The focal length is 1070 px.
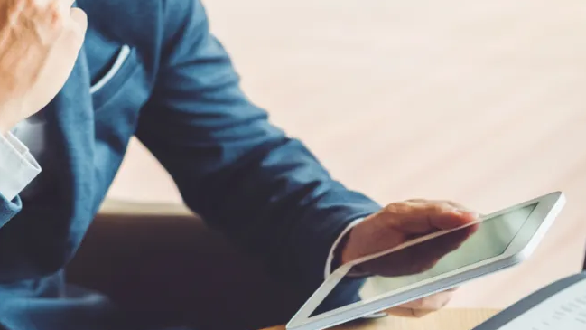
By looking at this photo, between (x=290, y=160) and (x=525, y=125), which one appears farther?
(x=525, y=125)

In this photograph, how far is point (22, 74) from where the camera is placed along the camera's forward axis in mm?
1068

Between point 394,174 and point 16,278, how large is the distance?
2.72 m

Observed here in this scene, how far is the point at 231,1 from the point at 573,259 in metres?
3.74

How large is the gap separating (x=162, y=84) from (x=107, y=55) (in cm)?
12

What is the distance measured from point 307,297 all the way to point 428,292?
44cm

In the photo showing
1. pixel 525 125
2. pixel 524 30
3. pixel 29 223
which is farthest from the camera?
pixel 524 30

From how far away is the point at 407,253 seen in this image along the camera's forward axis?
1198 mm

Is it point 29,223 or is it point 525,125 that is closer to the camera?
point 29,223

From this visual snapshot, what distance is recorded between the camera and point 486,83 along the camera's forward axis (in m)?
5.00

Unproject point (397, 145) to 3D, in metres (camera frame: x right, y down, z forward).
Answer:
(0.41, -0.08, 4.23)

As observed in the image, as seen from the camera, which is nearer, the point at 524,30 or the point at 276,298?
the point at 276,298

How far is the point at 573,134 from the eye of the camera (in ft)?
14.3

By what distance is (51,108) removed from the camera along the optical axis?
1249mm

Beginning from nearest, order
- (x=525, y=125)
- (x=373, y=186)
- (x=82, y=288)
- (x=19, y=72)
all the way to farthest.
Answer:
1. (x=19, y=72)
2. (x=82, y=288)
3. (x=373, y=186)
4. (x=525, y=125)

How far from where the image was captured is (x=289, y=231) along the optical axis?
54.6 inches

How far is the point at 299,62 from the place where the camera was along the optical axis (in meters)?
5.32

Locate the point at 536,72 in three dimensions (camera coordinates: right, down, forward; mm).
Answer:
(1154, -439, 5197)

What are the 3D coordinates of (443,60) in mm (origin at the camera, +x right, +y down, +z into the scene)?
(748, -522, 5408)

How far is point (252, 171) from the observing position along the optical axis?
1472 millimetres

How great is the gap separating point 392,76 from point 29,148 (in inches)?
154

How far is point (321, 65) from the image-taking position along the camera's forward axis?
5289 millimetres

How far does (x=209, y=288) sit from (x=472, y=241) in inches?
20.8
